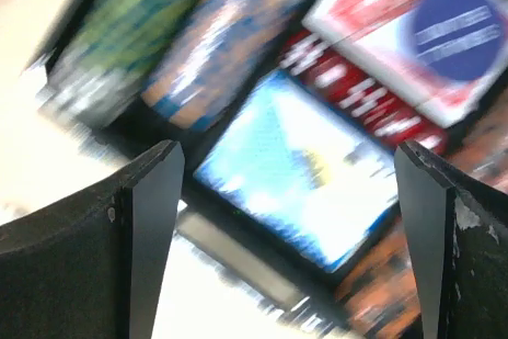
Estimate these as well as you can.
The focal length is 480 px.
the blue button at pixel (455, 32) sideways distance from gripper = 7.7 cm to the right
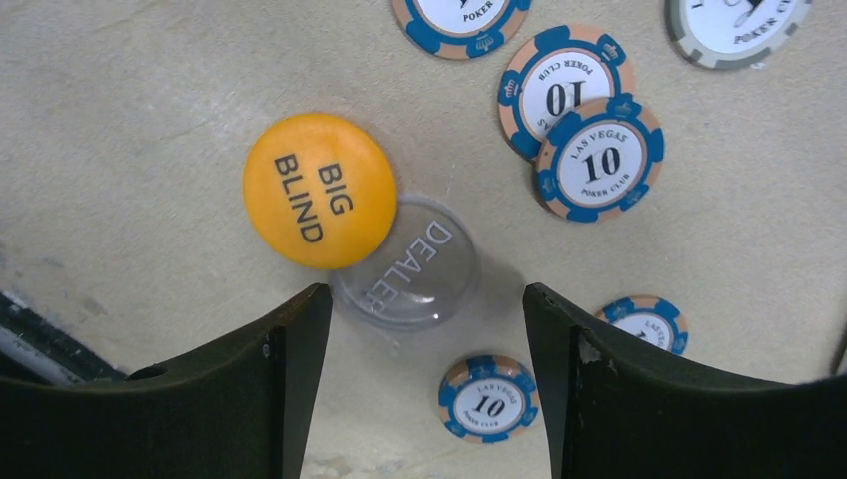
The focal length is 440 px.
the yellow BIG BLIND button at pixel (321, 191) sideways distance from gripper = 3.2 cm to the left
